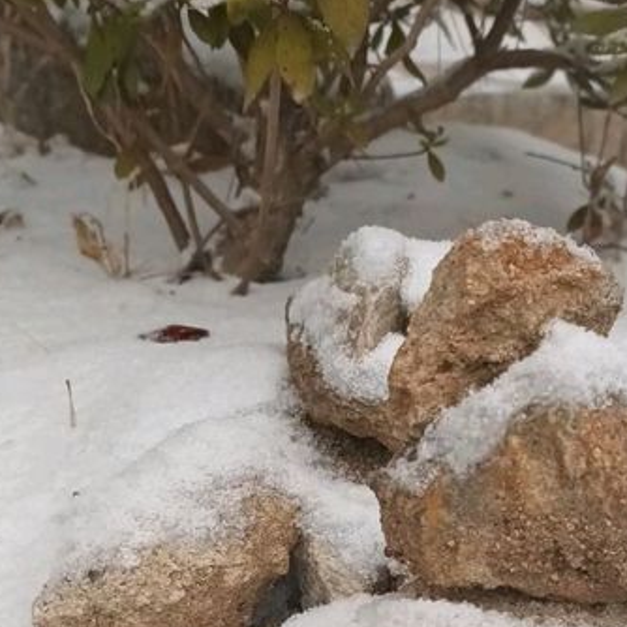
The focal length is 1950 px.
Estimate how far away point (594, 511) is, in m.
0.860
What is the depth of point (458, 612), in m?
0.904
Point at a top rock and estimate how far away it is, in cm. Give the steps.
Location: (492, 314)
Edges: (391, 393), (586, 248)
Apparent span = sqrt((586 - 391)^2 + (393 - 248)^2) = 243 px
Real span ≈ 11.4 cm
Distance = focal length * real span / apparent span = 1950 * 11.4 / 243 = 91.5 cm
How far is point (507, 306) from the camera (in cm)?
91.2
